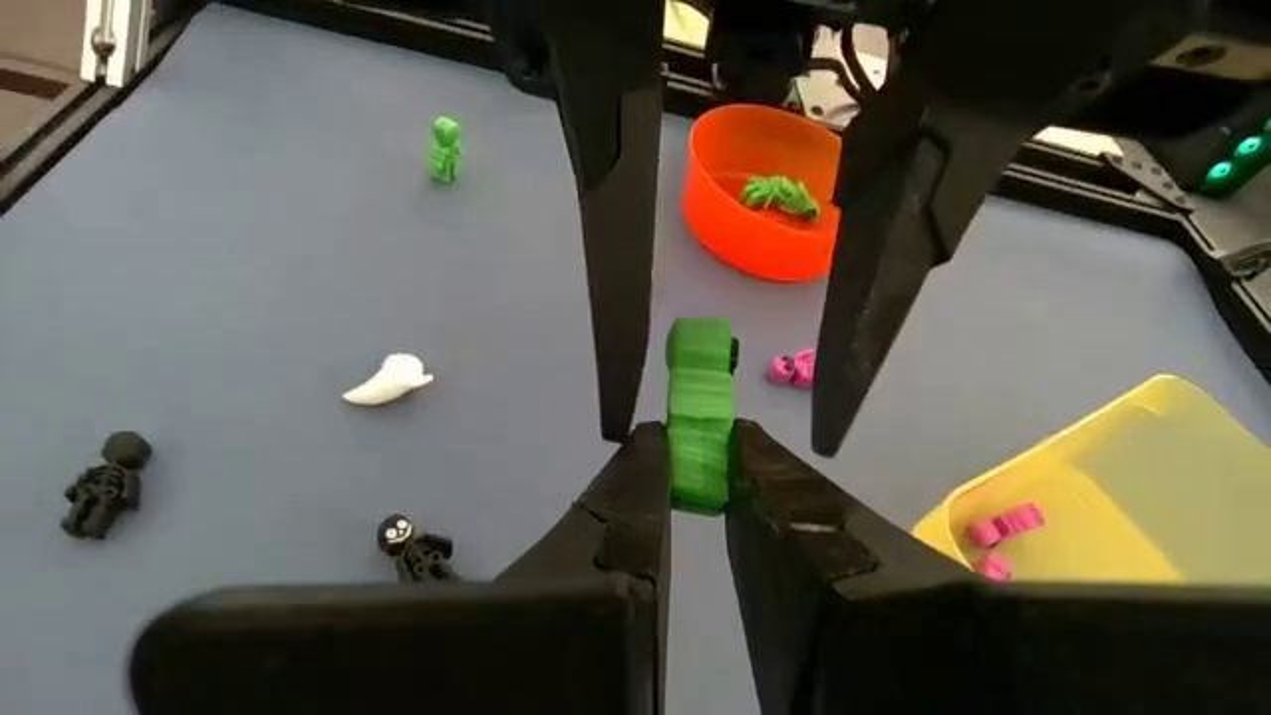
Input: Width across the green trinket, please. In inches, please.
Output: The green trinket has a width of 0.4 inches.
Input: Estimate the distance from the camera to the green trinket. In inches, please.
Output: The green trinket sits 4.0 inches from the camera.
